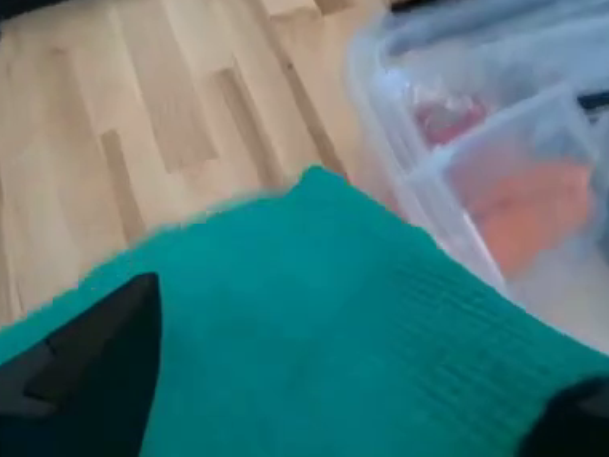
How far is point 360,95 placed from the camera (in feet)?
0.847

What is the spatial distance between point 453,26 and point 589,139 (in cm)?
8.2

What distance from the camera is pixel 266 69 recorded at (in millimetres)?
441

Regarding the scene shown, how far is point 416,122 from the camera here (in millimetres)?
245

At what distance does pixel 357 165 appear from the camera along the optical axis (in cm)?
40.7

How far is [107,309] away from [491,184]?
10.58 inches

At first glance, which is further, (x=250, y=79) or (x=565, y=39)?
(x=250, y=79)

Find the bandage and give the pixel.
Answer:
[328, 347]

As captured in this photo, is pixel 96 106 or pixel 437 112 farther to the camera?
pixel 96 106

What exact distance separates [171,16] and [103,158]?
0.158m

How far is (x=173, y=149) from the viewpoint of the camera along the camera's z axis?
1.337 feet

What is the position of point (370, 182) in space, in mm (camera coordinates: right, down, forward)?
(48, -35, 402)

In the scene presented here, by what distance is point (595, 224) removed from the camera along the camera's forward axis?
1.126ft

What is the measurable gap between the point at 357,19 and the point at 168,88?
0.179 m

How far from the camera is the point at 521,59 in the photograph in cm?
26.1

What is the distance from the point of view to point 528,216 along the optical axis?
32.5cm

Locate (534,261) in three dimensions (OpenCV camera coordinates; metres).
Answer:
(0.144, 0.020, 0.352)

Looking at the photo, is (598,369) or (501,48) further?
(501,48)
